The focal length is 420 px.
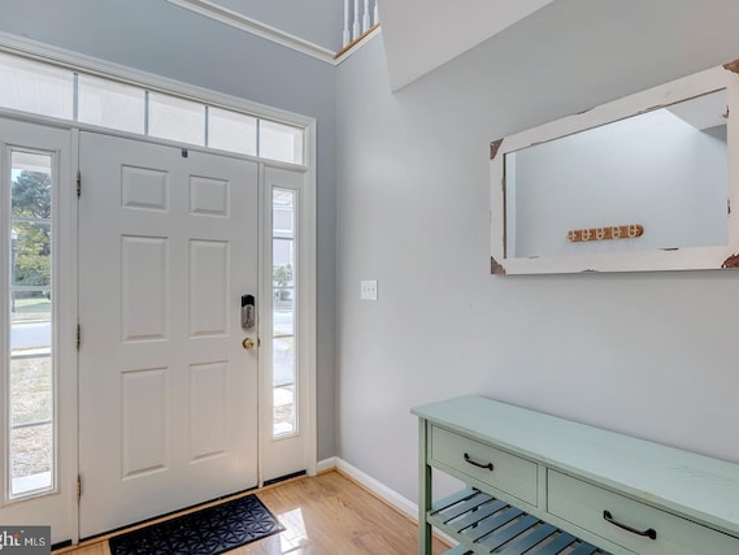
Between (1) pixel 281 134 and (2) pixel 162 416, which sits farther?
(1) pixel 281 134

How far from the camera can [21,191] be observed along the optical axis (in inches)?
74.8

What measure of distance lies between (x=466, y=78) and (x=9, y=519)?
2.81 meters

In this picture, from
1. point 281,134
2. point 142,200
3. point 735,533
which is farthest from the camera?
point 281,134

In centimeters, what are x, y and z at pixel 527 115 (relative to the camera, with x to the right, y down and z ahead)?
(63, -65, 167)

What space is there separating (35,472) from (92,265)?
97cm

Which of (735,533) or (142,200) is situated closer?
(735,533)

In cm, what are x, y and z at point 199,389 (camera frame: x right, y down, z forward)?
(-94, 62, 235)

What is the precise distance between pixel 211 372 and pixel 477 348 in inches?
57.8

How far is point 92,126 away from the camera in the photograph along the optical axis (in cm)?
203

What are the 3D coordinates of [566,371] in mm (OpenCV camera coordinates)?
(725, 343, 1542)

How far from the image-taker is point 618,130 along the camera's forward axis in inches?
54.6

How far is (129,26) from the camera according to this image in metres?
2.13

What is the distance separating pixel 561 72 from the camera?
5.10ft

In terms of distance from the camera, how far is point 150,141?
2184 mm

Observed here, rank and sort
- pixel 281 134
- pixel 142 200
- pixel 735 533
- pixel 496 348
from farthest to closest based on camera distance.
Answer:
pixel 281 134
pixel 142 200
pixel 496 348
pixel 735 533

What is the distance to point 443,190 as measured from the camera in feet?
6.66

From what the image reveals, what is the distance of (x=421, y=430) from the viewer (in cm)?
166

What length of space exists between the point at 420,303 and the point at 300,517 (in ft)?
4.23

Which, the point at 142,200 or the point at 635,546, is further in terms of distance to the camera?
the point at 142,200

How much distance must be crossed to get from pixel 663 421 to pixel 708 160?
784 millimetres

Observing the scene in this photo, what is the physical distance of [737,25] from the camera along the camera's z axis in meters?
1.15

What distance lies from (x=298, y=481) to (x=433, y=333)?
1.36 meters
